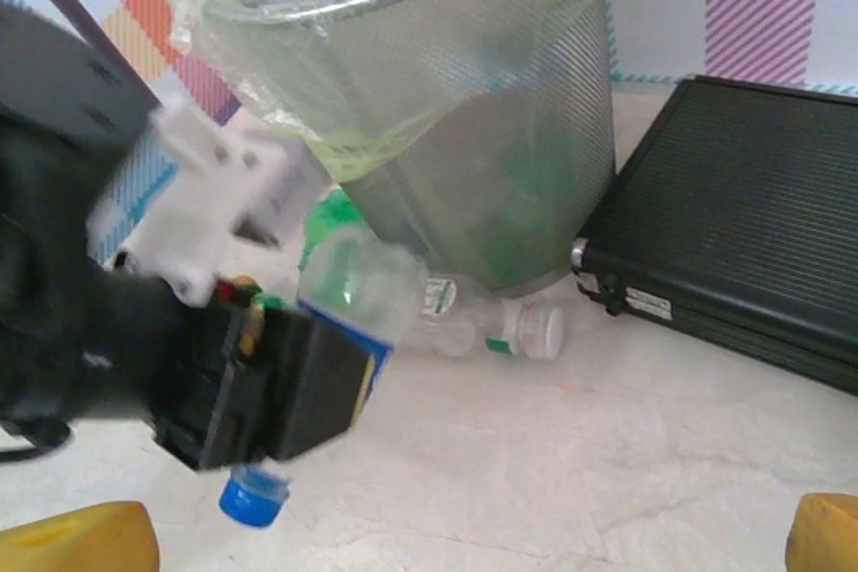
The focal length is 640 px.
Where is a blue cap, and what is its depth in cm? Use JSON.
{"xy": [252, 498], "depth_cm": 31.3}
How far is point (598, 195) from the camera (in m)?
0.490
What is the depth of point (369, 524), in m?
0.448
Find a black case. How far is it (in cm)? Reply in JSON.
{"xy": [801, 229], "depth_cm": 40.7}
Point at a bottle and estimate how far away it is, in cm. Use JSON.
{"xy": [465, 319], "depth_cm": 46.3}
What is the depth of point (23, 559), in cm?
7.2
